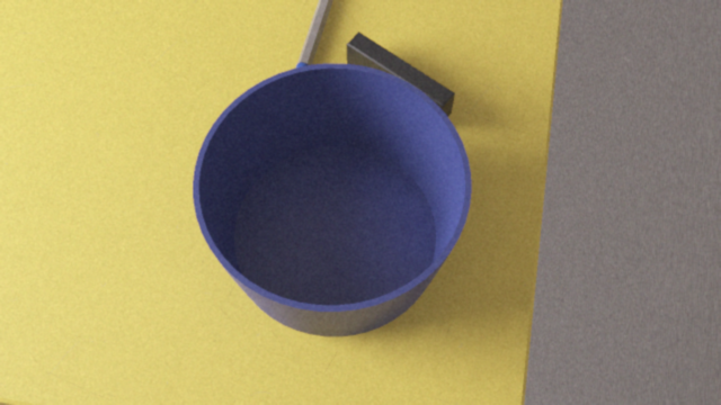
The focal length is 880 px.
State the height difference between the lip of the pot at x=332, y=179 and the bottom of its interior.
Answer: about 6.8 centimeters
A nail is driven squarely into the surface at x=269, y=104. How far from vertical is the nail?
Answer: about 83 deg
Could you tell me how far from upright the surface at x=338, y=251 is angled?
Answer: about 90 deg
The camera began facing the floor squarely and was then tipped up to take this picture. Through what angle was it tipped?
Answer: about 26 deg
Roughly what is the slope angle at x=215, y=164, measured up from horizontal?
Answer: about 83 deg
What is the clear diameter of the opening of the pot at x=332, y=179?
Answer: about 13.2 centimeters
